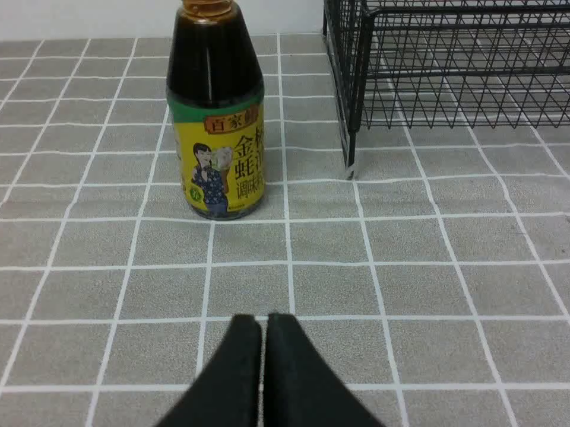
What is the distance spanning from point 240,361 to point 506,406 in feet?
0.67

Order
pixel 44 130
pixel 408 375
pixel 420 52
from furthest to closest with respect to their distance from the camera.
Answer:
pixel 420 52 > pixel 44 130 > pixel 408 375

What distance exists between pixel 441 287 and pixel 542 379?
0.218 feet

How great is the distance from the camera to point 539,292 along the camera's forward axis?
305mm

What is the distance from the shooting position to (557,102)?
0.46m

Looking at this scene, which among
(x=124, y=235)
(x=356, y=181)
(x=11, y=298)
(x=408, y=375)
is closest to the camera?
(x=408, y=375)

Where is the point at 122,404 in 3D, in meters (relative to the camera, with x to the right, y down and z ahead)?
(-0.076, 0.089, 0.246)

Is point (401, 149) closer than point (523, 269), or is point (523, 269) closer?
point (523, 269)

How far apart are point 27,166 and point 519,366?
1.114ft

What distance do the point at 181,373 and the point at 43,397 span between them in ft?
0.21

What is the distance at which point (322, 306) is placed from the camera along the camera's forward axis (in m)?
0.29

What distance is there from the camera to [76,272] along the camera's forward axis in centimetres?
30.6

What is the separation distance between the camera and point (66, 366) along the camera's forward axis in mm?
260

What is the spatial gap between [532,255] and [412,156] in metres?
0.11

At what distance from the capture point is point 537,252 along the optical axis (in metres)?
0.33

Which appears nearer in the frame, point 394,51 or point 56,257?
point 56,257

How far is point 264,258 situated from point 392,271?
0.07 m

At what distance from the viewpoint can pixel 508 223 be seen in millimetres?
346

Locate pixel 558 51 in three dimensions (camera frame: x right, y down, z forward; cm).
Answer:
(25.3, -15.1, 51.9)

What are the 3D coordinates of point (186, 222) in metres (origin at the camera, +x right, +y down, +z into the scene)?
(-0.063, 0.006, 0.340)

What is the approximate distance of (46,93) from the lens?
45.8 cm

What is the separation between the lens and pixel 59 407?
244 mm

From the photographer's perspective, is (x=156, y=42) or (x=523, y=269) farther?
(x=156, y=42)
